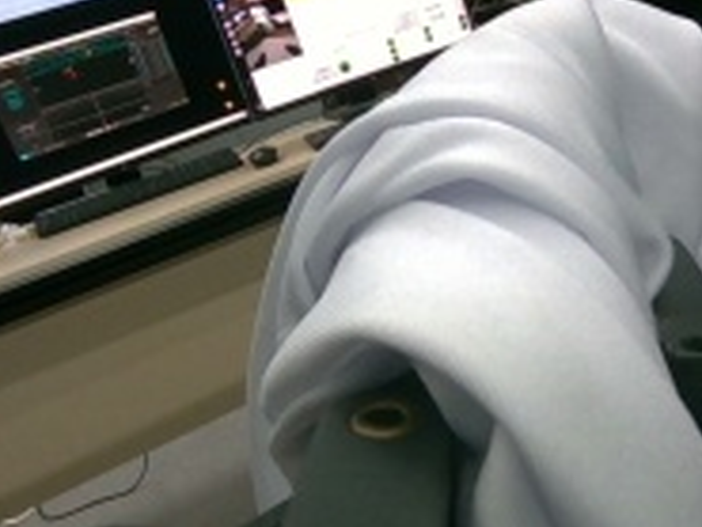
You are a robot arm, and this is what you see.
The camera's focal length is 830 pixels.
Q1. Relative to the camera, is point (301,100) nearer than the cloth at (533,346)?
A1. no

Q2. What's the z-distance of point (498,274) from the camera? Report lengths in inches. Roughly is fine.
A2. Close to 3 in.

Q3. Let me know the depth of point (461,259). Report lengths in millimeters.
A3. Roughly 78 mm from the viewpoint.

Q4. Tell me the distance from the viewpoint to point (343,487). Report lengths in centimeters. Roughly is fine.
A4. It's 7 cm away.

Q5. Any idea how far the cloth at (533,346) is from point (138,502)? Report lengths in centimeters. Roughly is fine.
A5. About 251 cm.

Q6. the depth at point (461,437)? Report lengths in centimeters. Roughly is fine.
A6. It's about 7 cm away.

